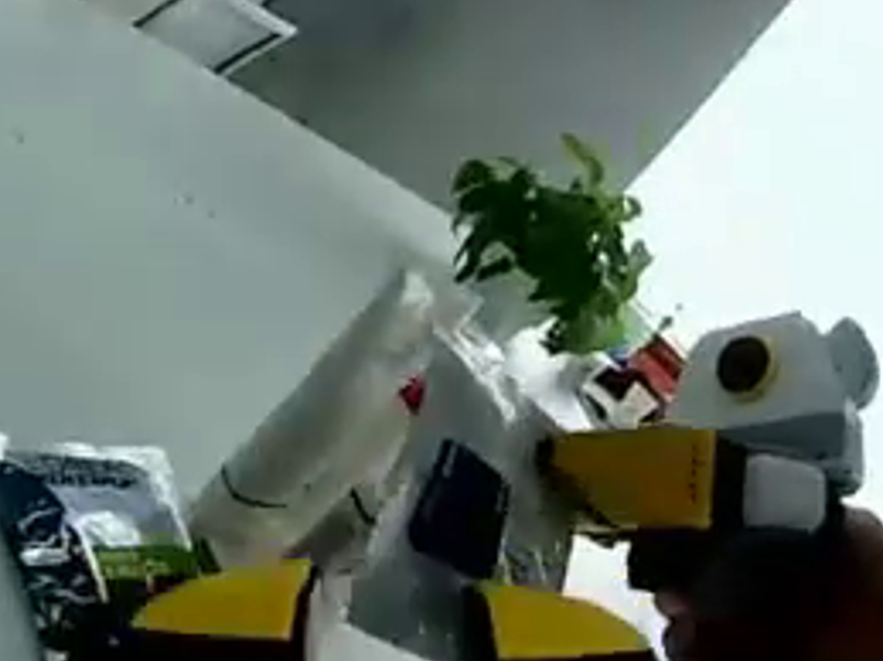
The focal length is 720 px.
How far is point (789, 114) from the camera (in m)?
2.392
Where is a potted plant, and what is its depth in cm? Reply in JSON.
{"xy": [557, 233], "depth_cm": 110.5}
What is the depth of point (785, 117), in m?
2.400
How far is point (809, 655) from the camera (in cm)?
20.1
